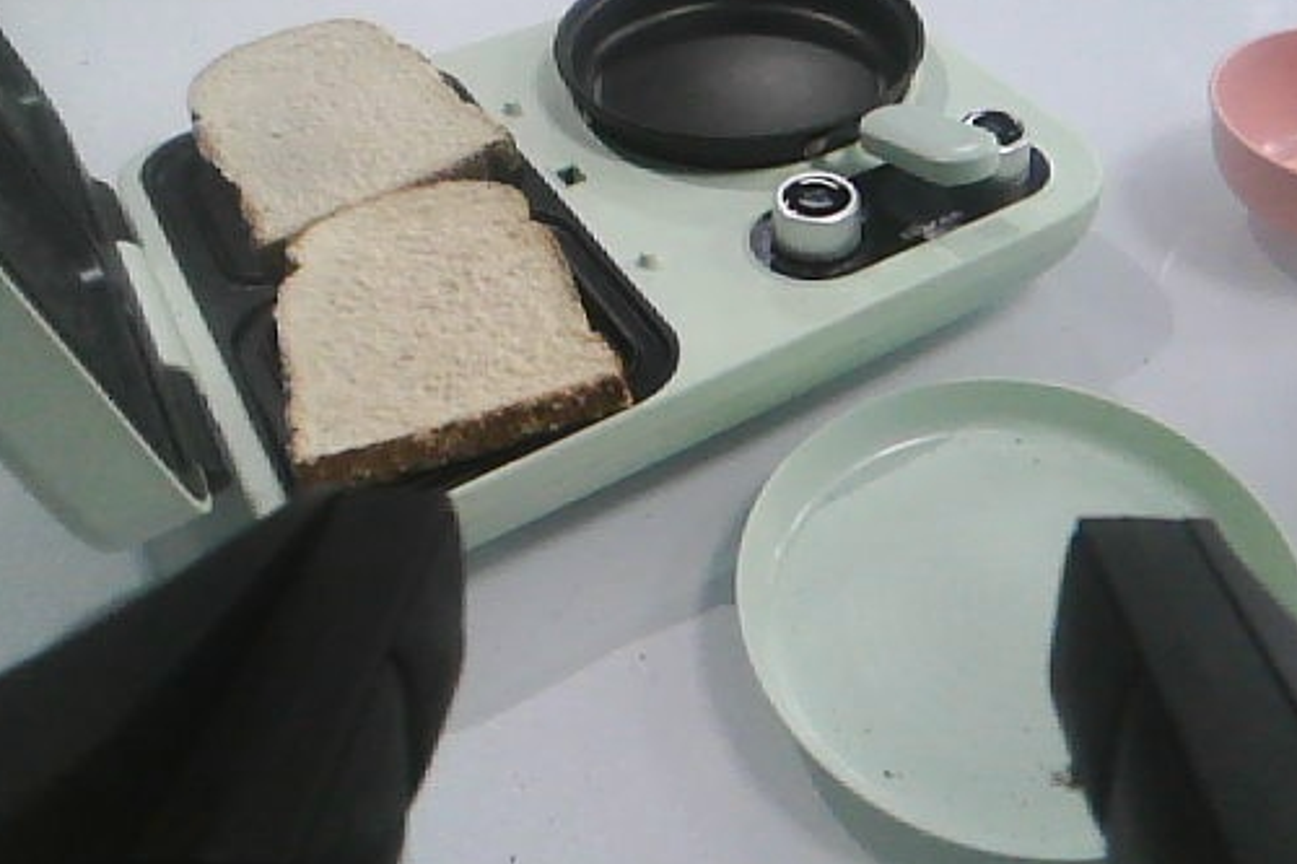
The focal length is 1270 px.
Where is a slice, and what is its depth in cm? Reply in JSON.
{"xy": [439, 341], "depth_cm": 43.7}
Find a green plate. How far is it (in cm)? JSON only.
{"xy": [901, 564], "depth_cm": 44.3}
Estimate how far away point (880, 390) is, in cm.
50.9
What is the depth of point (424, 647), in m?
0.10
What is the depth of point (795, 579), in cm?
43.8
